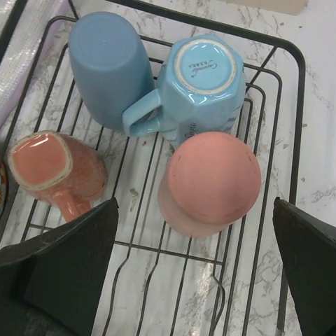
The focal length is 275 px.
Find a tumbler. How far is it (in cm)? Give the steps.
Location: (213, 178)
Opposite edges: (169, 165), (251, 207)
Apparent size = sqrt((251 - 169)^2 + (207 - 165)^2) = 92 px
Actual size: about 5.8 cm
Distance from the camera = focal length * actual size / apparent size = 275 * 5.8 / 92 = 17.3 cm
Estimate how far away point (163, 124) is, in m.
0.26
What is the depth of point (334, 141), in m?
0.36
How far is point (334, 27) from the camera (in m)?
0.39
